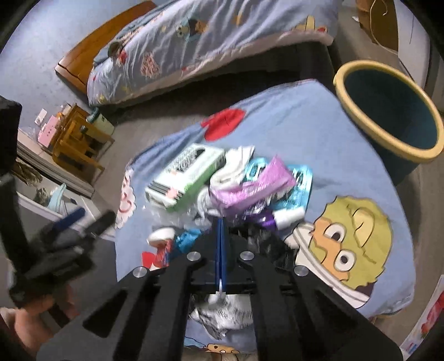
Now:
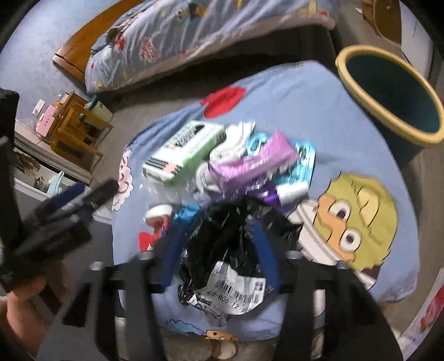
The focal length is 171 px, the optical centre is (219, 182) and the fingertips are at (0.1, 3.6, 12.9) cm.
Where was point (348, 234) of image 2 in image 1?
[342, 255]
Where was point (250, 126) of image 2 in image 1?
[249, 150]
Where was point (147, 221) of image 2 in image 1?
[151, 242]
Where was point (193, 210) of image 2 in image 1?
[194, 234]
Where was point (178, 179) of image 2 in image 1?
[180, 205]
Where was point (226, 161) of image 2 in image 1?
[226, 187]
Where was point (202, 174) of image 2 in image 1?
[203, 199]
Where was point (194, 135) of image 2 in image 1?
[194, 159]
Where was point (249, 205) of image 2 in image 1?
[250, 228]
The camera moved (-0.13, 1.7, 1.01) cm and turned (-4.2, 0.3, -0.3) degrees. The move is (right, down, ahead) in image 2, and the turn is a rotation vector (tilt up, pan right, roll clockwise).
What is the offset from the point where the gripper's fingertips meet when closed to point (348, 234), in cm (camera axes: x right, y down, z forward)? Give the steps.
In image 1: (342, 255)
Lens distortion: too large to triangulate
Depth: about 14.7 cm
Right of the camera: about 14.6 cm
Down from the camera: about 6.0 cm
From the fingertips = (right, down, depth) - fingertips = (14.6, 6.0, 14.7) - (0.1, 3.6, 12.9) = (14.5, 2.4, 1.8) cm
If I closed now, would that point be between the fingertips? no
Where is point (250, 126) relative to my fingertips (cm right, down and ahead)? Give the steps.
In image 1: (249, 150)
Lens distortion: too large to triangulate
Depth: about 24.7 cm
Right of the camera: about 4.6 cm
Down from the camera: about -8.5 cm
From the fingertips = (right, down, depth) - fingertips = (4.6, -8.5, 24.7) - (0.1, 3.6, 12.9) = (4.5, -12.1, 11.8) cm
If I closed now, would that point be between the fingertips? no
